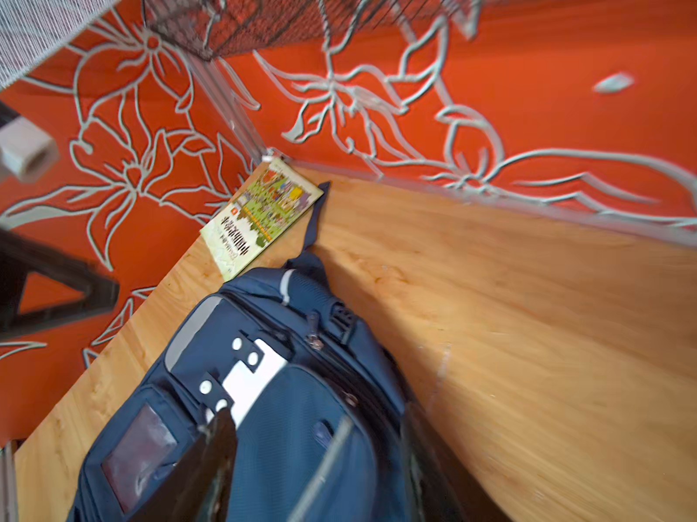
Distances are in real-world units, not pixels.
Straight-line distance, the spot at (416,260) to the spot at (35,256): 369 mm.
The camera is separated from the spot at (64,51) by 405 mm.
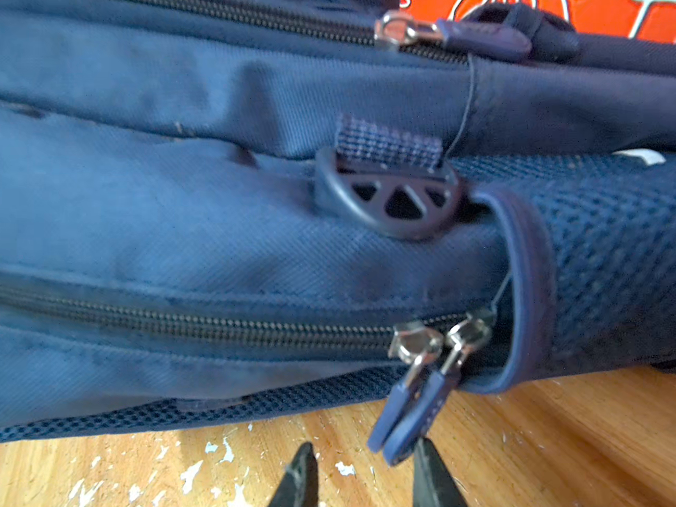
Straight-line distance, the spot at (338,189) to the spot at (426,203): 20 mm.
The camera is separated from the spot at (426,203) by 77 mm.
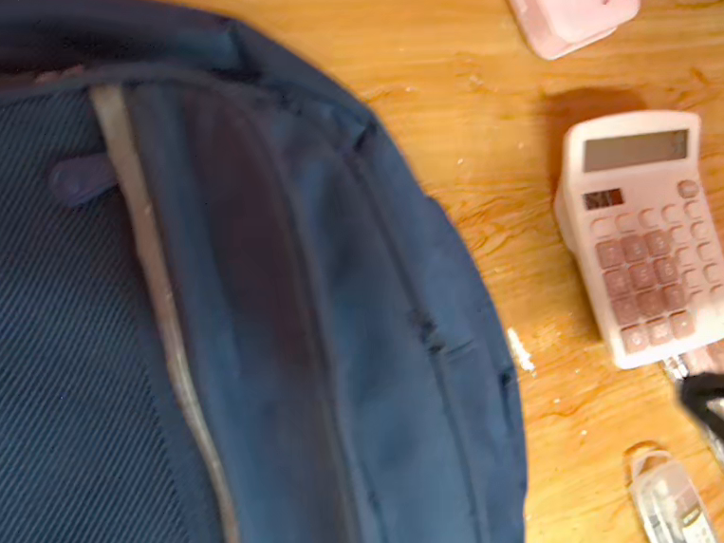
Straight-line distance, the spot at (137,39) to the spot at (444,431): 195 mm.
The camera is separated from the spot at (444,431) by 251 mm.
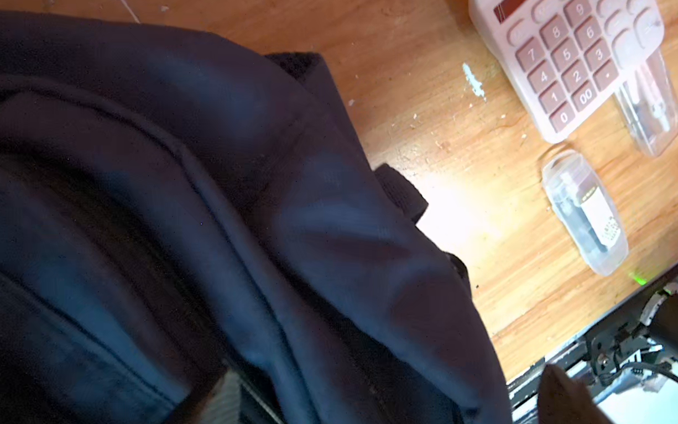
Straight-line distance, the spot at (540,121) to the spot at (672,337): 308 mm.
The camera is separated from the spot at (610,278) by 372 mm.
